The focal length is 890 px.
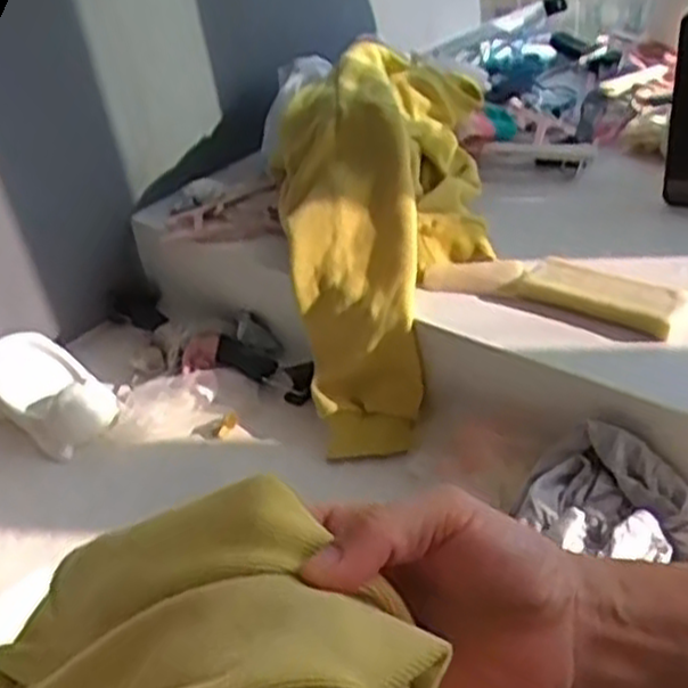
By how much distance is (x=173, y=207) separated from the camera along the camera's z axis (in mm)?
963

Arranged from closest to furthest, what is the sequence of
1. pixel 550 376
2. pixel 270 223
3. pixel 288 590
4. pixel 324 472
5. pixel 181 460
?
pixel 288 590 < pixel 550 376 < pixel 324 472 < pixel 181 460 < pixel 270 223

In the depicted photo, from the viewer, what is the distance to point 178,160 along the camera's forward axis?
0.99 metres

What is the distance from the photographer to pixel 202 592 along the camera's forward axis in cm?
28.2

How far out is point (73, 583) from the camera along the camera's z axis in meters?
0.36

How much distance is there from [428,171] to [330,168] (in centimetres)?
9.9

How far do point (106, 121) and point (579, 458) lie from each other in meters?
0.59

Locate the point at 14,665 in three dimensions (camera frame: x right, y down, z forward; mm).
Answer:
(-145, 142, 392)

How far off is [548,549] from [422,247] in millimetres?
499

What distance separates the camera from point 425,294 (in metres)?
0.75

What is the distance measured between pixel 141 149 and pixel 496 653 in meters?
0.77

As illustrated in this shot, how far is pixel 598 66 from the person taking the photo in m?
1.10

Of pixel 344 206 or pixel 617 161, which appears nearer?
pixel 344 206

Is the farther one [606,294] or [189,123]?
[189,123]

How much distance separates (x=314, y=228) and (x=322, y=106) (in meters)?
0.14

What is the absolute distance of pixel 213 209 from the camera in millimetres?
950

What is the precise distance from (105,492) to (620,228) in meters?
0.59

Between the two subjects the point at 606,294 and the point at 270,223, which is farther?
the point at 270,223

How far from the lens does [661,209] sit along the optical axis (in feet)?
2.78

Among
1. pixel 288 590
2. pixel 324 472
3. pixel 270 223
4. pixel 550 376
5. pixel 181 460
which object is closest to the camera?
pixel 288 590

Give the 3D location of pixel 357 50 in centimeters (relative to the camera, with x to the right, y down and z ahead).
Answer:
(1.4, -30.5, 93.1)

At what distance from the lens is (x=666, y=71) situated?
1063 millimetres

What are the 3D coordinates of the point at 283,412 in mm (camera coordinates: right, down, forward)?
(-55, 63, 805)
